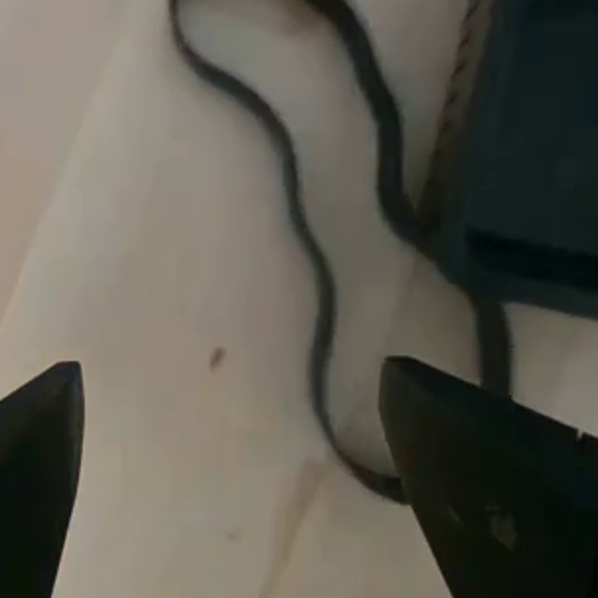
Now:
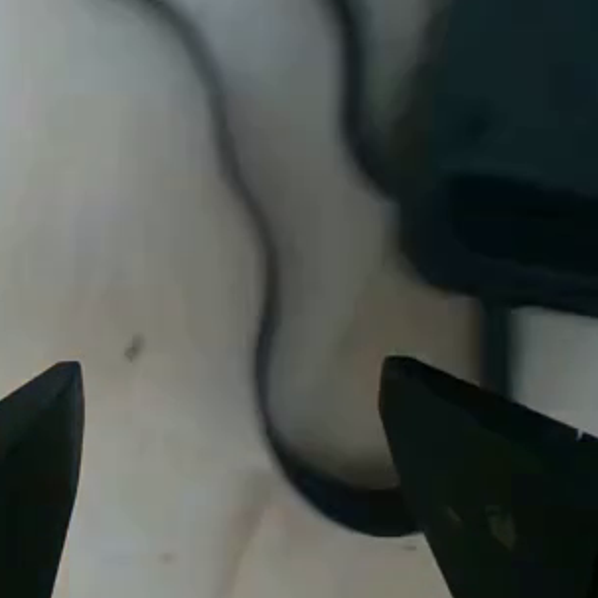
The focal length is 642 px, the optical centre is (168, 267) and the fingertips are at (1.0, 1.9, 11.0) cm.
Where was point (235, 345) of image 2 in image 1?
[296, 356]
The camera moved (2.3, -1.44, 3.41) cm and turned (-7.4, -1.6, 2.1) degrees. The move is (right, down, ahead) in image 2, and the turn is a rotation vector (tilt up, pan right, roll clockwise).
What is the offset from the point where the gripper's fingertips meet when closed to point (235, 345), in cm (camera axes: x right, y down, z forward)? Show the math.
Match in image 1: (296, 356)
Lens distortion: small
Without the rotation = (296, 356) rotated by (7.4, 1.6, -2.1) degrees = (315, 268)
Parallax in x = 315 − 235 = 80 px
Pixels from centre = 315 − 168 = 147 px
Depth = (focal length × move right − pixels from centre × move ahead) / parallax = (642 × 2.3 − 147 × 3.41) / 80 = (1476.6 − 501.27) / 80 = 975.33 / 80 = 12.2 cm
Right of the camera = (x − centre x) × depth / focal length = (235 − 168) × 12.2 / 642 = 1.3 cm
Down from the camera = (y − centre y) × depth / focal length = (345 − 267) × 12.2 / 642 = 1.5 cm
Offset = (right, down, depth) − fingertips = (1.3, 1.5, 12.2) − (1.0, 1.9, 11.0) = (0.3, -0.4, 1.2) cm
Between the fingers? maybe
